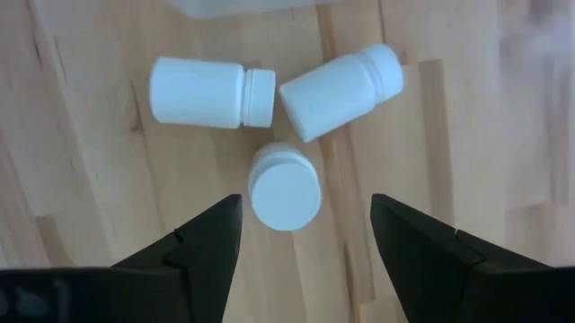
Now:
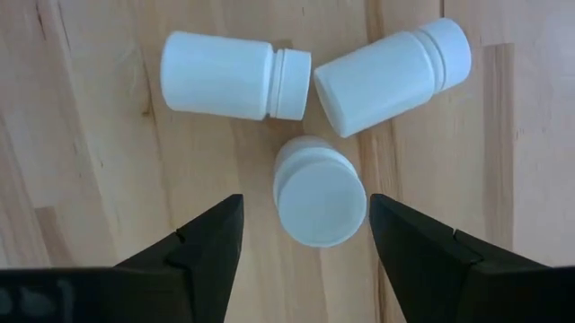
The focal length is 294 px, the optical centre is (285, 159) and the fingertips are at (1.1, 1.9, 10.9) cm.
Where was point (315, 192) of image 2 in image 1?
[282, 186]
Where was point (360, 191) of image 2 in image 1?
[316, 184]
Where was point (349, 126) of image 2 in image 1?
[310, 133]
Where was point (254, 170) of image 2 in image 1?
[232, 171]
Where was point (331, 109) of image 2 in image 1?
[294, 118]
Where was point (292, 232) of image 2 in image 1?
[265, 221]
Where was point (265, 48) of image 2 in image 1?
[237, 68]
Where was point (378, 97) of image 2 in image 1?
[331, 108]
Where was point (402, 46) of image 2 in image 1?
[348, 66]
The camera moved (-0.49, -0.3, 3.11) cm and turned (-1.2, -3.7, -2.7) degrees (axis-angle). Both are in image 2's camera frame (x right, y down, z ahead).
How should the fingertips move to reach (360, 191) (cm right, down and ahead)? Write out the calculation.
Same point in image 1: (316, 184)
Lens distortion: small
Corrected for the turn = (316, 184) rotated by (1.2, 3.7, 2.7) degrees = (334, 180)
Shift in x = 334 - 360 = -26 px
Pixels from centre = 334 - 285 = 49 px
Depth = (focal length * move right - pixels from centre * move ahead) / shift = (294 * (-0.49) - 49 * 3.11) / (-26) = (-144.06 - 152.39) / (-26) = -296.45 / (-26) = 11.4 cm
Right of the camera = (x - centre x) * depth / focal length = (360 - 285) * 11.4 / 294 = 2.9 cm
Down from the camera = (y - centre y) * depth / focal length = (191 - 159) * 11.4 / 294 = 1.2 cm
Offset = (right, down, depth) - fingertips = (2.9, 1.2, 11.4) - (1.1, 1.9, 10.9) = (1.8, -0.7, 0.5) cm
Would the fingertips close on that exact spot? maybe
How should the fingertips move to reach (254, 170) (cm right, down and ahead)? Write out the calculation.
Same point in image 1: (232, 171)
Lens distortion: small
Corrected for the turn = (232, 171) rotated by (1.2, 3.7, 2.7) degrees = (251, 163)
Shift in y = 163 - 170 = -7 px, too small to triangulate
Depth by eye ~ 18.3 cm
Right of the camera = (x - centre x) * depth / focal length = (254 - 285) * 18.3 / 294 = -1.9 cm
Down from the camera = (y - centre y) * depth / focal length = (170 - 159) * 18.3 / 294 = 0.7 cm
Offset = (right, down, depth) - fingertips = (-1.9, 0.7, 18.3) - (1.1, 1.9, 10.9) = (-3.0, -1.2, 7.4) cm
Would the fingertips close on that exact spot? no
